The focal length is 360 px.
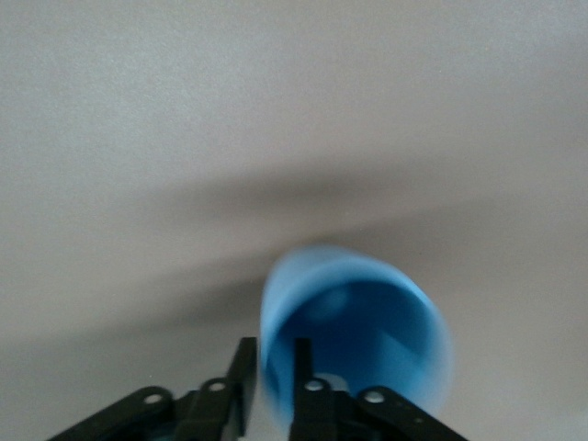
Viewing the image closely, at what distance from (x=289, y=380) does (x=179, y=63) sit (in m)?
0.198

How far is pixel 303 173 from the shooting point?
25.6cm

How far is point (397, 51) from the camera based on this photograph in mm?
243

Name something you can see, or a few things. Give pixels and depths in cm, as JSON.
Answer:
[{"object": "blue cup", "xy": [358, 335], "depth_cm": 22.8}]

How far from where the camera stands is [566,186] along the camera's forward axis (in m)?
0.294

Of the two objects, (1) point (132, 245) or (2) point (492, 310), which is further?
(2) point (492, 310)

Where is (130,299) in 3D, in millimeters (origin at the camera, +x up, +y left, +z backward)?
(-55, 121, -258)

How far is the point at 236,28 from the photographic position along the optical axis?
0.225 meters

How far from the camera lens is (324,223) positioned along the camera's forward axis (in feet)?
0.882

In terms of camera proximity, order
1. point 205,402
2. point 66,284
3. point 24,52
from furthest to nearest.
1. point 66,284
2. point 24,52
3. point 205,402

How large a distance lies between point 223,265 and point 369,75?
17.0 centimetres

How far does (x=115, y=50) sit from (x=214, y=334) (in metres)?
0.208

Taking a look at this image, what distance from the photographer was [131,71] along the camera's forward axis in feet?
0.725

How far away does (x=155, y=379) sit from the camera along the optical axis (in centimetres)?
27.8

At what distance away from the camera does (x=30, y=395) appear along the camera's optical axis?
0.263 metres

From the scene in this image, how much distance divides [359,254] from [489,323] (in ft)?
0.484

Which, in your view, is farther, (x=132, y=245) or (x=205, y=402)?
(x=132, y=245)

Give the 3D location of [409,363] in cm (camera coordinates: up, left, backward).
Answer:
(-7.5, -6.0, -19.1)
